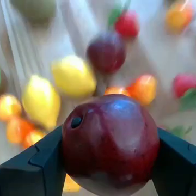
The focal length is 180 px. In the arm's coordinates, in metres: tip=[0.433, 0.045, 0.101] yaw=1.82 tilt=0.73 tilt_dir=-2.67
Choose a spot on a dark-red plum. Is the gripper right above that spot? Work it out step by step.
Dark-red plum: at (110, 142)
Where the gripper would land: (108, 128)
Offset right in the image ≈ 0.005 m
Offset up in the image ≈ -0.013 m
Image right, in the arm's axes = (cos(yaw), sin(yaw)) = (cos(1.82), sin(1.82)) = (-0.247, 0.969)
Image up, in the arm's axes = (-sin(yaw), cos(yaw)) = (-0.969, -0.247)
Move = offset right × image right + offset up × image up = 0.005 × (-0.247, 0.969) + (-0.013) × (-0.969, -0.247) = (0.011, 0.008) m
Goal = tip + move = (0.433, 0.045) + (0.011, 0.008) = (0.444, 0.053) m
Length of the move = √(0.011² + 0.008²) = 0.014 m
Lined up (within 0.02 m)? 0.014 < 0.02, so yes
